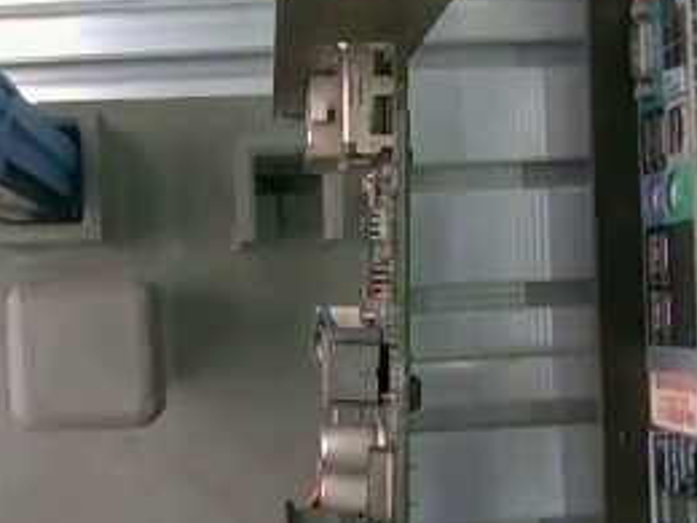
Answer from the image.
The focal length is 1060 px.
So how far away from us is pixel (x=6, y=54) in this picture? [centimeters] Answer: 34.8 cm
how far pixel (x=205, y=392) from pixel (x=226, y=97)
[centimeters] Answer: 9.6 cm
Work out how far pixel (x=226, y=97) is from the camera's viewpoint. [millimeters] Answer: 347 mm
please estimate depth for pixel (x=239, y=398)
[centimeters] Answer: 34.2 cm
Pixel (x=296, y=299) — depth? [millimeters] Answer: 345 mm
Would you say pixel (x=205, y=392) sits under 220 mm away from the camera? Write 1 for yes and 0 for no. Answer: 0
